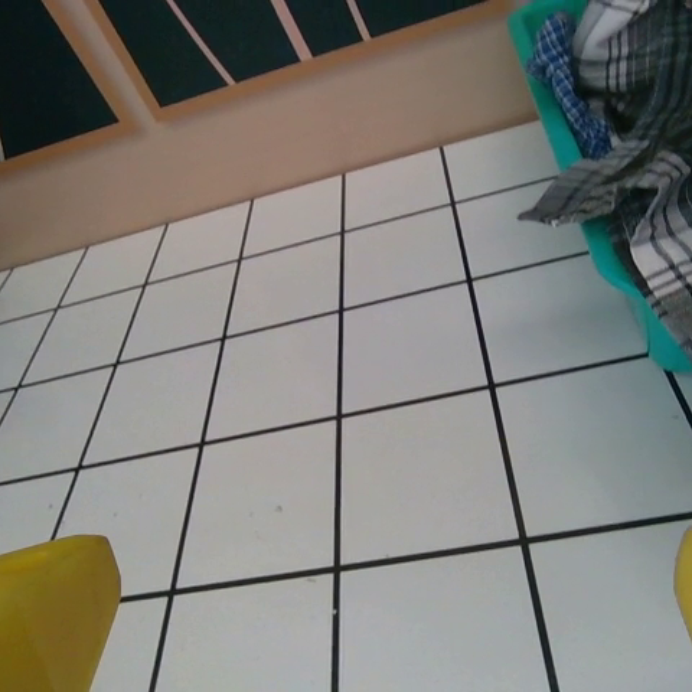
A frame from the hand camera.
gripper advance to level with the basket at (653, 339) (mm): 209
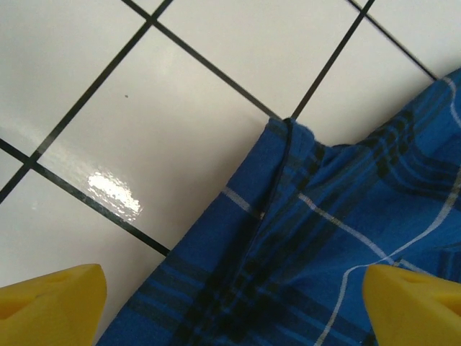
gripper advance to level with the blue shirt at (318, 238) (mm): 53
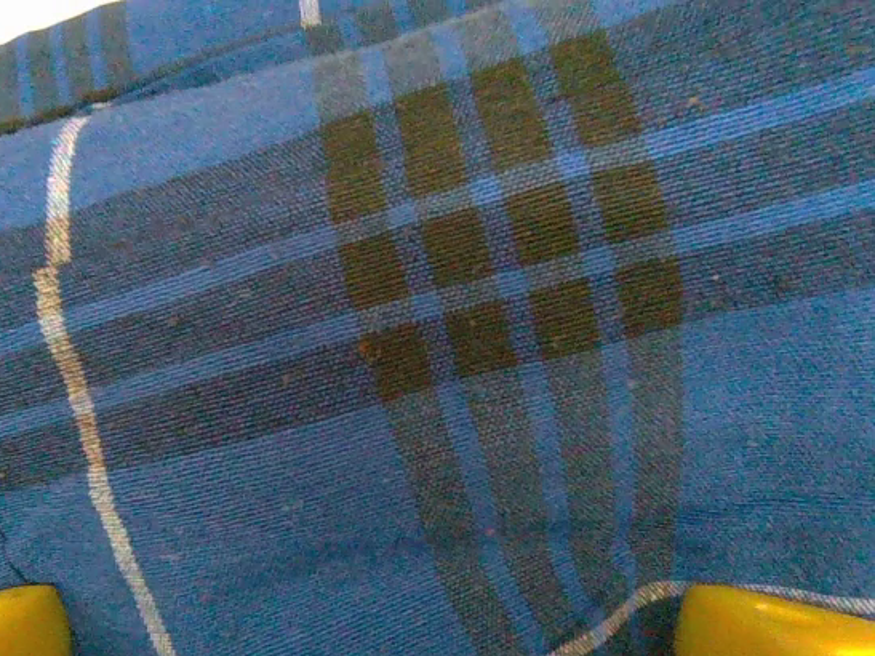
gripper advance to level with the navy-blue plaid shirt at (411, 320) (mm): 18
